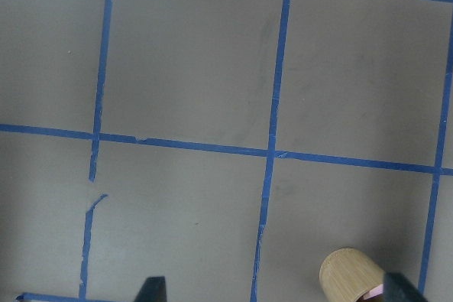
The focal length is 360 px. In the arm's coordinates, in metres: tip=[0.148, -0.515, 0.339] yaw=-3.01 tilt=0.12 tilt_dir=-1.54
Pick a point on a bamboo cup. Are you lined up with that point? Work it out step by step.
Bamboo cup: pixel (348, 274)
Going straight down, the gripper lands at: (253, 197)
Gap right in the picture ≈ 0.111 m
Gap up in the picture ≈ -0.087 m
Picture right, in the arm's axes = (cos(yaw), sin(yaw)) = (cos(-3.01), sin(-3.01)) = (-0.991, -0.131)
Picture up, in the arm's axes = (-sin(yaw), cos(yaw)) = (0.131, -0.991)
Move = gap right · picture right + gap up · picture up = 0.111 · (-0.991, -0.131) + (-0.087) · (0.131, -0.991) = (-0.121, 0.072) m
New position = tip + move = (0.148, -0.515) + (-0.121, 0.072) = (0.027, -0.443) m
Length of the move = √((-0.121)² + 0.072²) = 0.141 m
Lined up (within 0.02 m)? 0.141 ≥ 0.02, so no
